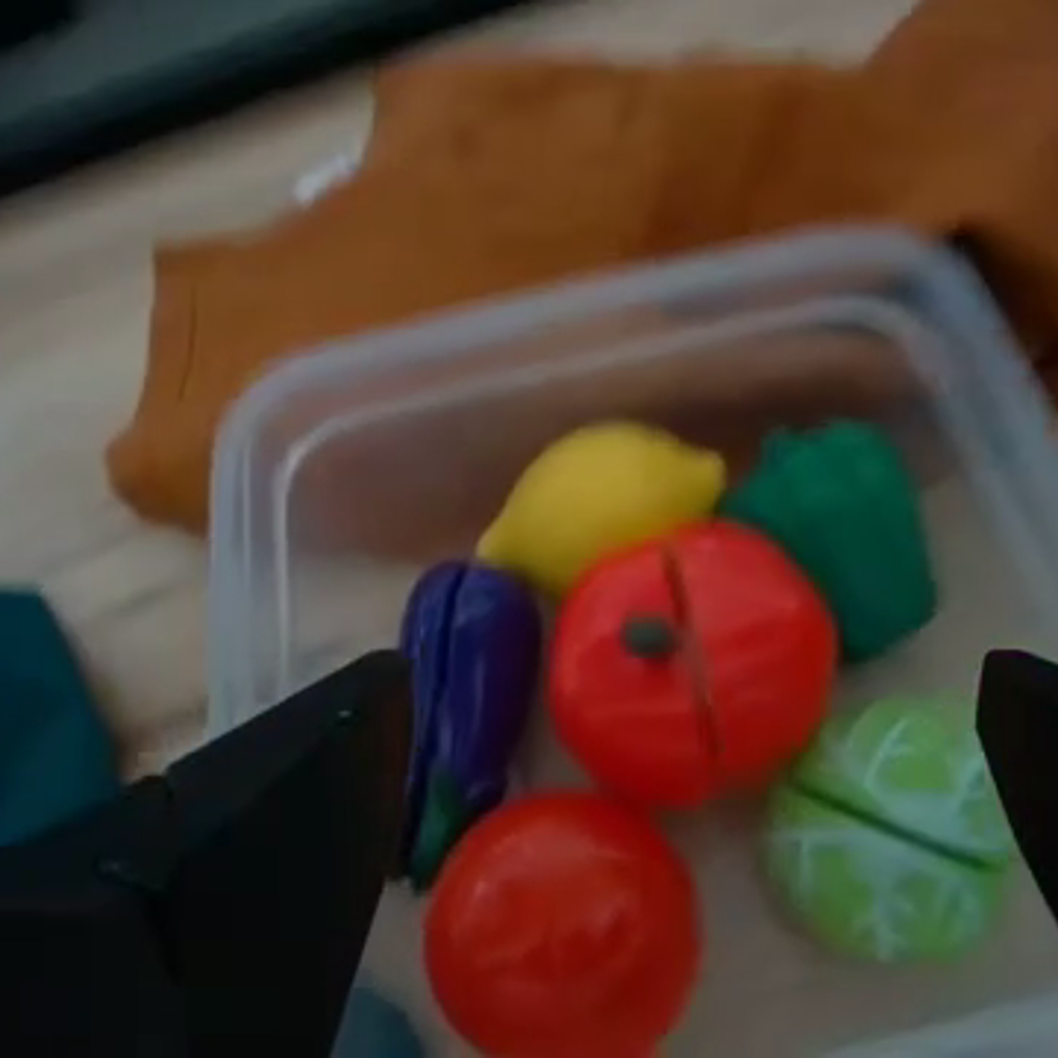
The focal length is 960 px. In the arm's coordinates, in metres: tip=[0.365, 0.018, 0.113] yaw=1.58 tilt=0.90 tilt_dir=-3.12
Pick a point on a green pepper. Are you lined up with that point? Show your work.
Green pepper: at (827, 489)
Going straight down, the gripper lands at: (680, 868)
Gap right in the image ~ 0.035 m
Gap up in the image ~ 0.079 m
Image right, in the arm's axes = (cos(yaw), sin(yaw)) = (cos(1.58), sin(1.58)) = (-0.009, 1.000)
Image up, in the arm's axes = (-sin(yaw), cos(yaw)) = (-1.000, -0.009)
Move = gap right * image right + gap up * image up = 0.035 * (-0.009, 1.000) + 0.079 * (-1.000, -0.009) = (-0.079, 0.034) m
New position = tip + move = (0.365, 0.018) + (-0.079, 0.034) = (0.286, 0.052) m
Distance to move = sqrt((-0.079)**2 + 0.034**2) = 0.086 m
Lined up (within 0.02 m)? 0.086 >= 0.02, so no
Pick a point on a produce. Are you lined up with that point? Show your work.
Produce: at (697, 636)
Going straight down, the gripper lands at: (680, 868)
Gap right in the image ~ 0.004 m
Gap up in the image ~ 0.039 m
Image right, in the arm's axes = (cos(yaw), sin(yaw)) = (cos(1.58), sin(1.58)) = (-0.009, 1.000)
Image up, in the arm's axes = (-sin(yaw), cos(yaw)) = (-1.000, -0.009)
Move = gap right * image right + gap up * image up = 0.004 * (-0.009, 1.000) + 0.039 * (-1.000, -0.009) = (-0.039, 0.004) m
New position = tip + move = (0.365, 0.018) + (-0.039, 0.004) = (0.326, 0.022) m
Distance to move = sqrt((-0.039)**2 + 0.004**2) = 0.039 m
Lined up (within 0.02 m)? 0.039 >= 0.02, so no
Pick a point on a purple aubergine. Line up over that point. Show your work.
Purple aubergine: at (474, 618)
Going straight down, the gripper lands at: (680, 868)
Gap right in the image ~ -0.044 m
Gap up in the image ~ 0.056 m
Image right, in the arm's axes = (cos(yaw), sin(yaw)) = (cos(1.58), sin(1.58)) = (-0.009, 1.000)
Image up, in the arm's axes = (-sin(yaw), cos(yaw)) = (-1.000, -0.009)
Move = gap right * image right + gap up * image up = -0.044 * (-0.009, 1.000) + 0.056 * (-1.000, -0.009) = (-0.056, -0.045) m
New position = tip + move = (0.365, 0.018) + (-0.056, -0.045) = (0.309, -0.027) m
Distance to move = sqrt((-0.056)**2 + (-0.045)**2) = 0.072 m
Lined up before moving (within 0.02 m)? 0.072 >= 0.02, so no
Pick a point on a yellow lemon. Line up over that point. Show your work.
Yellow lemon: at (618, 483)
Going straight down, the gripper lands at: (680, 868)
Gap right in the image ~ -0.011 m
Gap up in the image ~ 0.086 m
Image right, in the arm's axes = (cos(yaw), sin(yaw)) = (cos(1.58), sin(1.58)) = (-0.009, 1.000)
Image up, in the arm's axes = (-sin(yaw), cos(yaw)) = (-1.000, -0.009)
Move = gap right * image right + gap up * image up = -0.011 * (-0.009, 1.000) + 0.086 * (-1.000, -0.009) = (-0.086, -0.012) m
New position = tip + move = (0.365, 0.018) + (-0.086, -0.012) = (0.279, 0.006) m
Distance to move = sqrt((-0.086)**2 + (-0.012)**2) = 0.087 m
Lined up before moving (within 0.02 m)? 0.087 >= 0.02, so no
